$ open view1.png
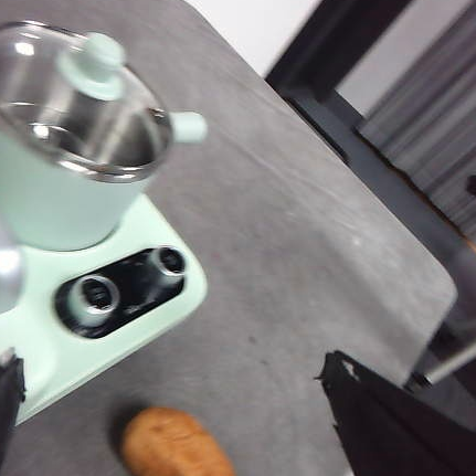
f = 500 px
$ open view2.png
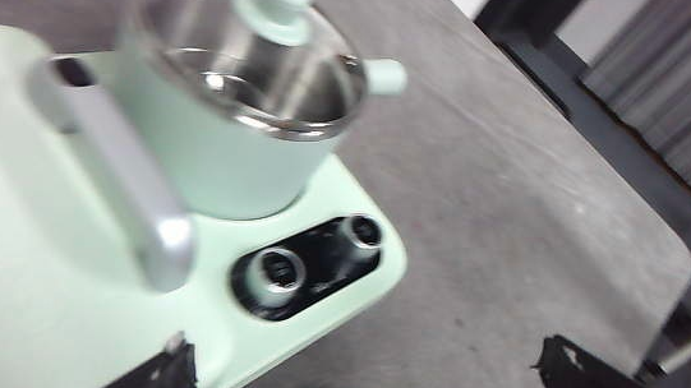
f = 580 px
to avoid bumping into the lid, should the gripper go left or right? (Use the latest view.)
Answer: right
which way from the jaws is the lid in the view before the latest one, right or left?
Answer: left
